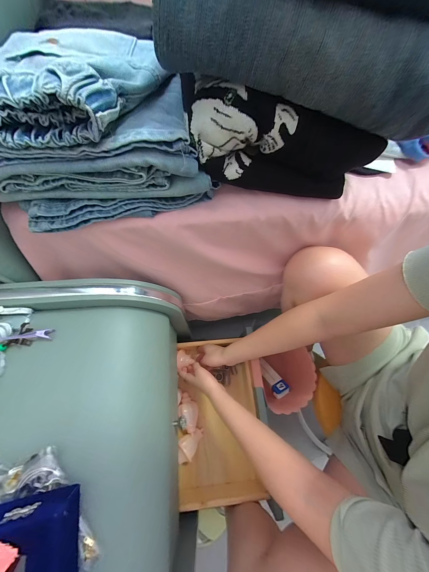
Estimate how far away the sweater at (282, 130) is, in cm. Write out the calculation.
Endpoints: (181, 90), (386, 147)
True span ≈ 25.6 cm
Apparent span = √((386 - 181)² + (147 - 90)²) = 213 px
Focal length ≈ 210 px
Depth = focal length · true span / apparent span = 210 · 25.6 / 213 = 25.2 cm
